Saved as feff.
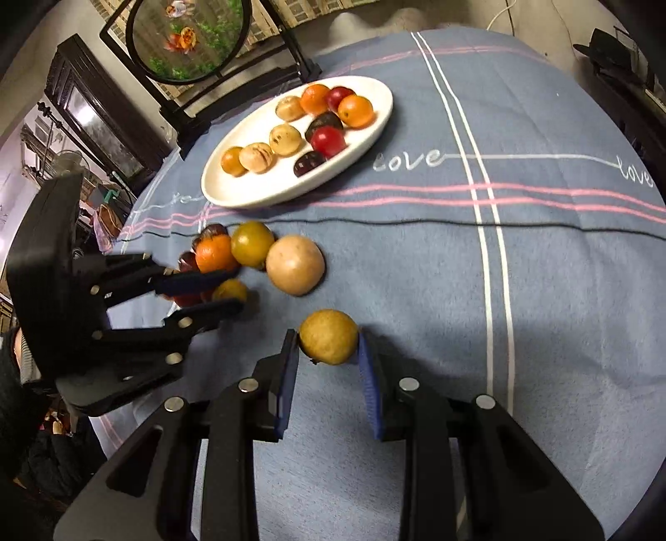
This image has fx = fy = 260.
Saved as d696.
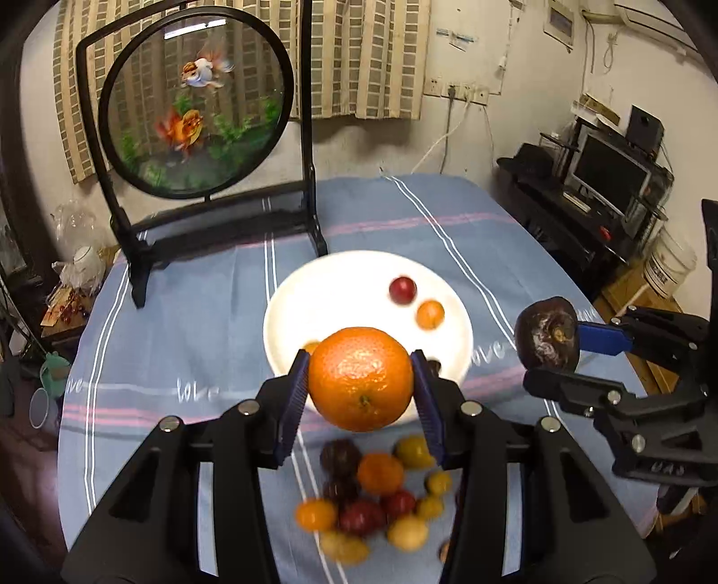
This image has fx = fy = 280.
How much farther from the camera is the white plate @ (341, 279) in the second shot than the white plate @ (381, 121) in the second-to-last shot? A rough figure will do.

20 cm

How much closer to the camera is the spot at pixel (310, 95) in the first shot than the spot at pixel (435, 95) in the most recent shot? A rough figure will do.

64 cm

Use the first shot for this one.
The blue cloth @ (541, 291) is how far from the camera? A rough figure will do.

roughly 11 cm

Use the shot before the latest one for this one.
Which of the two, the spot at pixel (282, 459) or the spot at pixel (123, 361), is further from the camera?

the spot at pixel (282, 459)

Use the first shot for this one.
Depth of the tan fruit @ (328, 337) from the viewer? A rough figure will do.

roughly 11 cm

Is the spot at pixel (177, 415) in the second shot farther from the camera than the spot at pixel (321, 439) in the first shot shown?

yes

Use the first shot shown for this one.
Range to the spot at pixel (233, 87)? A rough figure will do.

roughly 97 cm

